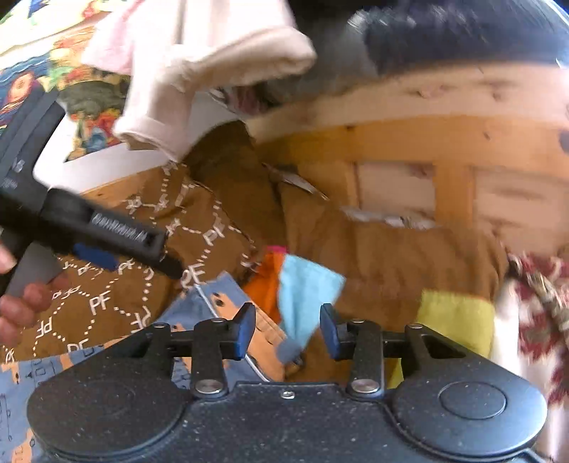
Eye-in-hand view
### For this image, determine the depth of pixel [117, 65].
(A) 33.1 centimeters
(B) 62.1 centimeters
(A)

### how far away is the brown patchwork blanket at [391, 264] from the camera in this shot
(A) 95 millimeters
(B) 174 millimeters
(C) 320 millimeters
(B)

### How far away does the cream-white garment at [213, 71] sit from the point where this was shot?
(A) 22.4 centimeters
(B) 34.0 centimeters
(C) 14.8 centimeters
(A)

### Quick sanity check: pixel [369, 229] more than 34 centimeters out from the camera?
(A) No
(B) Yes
(A)

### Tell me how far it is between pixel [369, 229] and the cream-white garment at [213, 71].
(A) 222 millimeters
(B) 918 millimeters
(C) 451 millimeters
(A)

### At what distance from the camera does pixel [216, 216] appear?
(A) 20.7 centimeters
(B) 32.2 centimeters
(B)

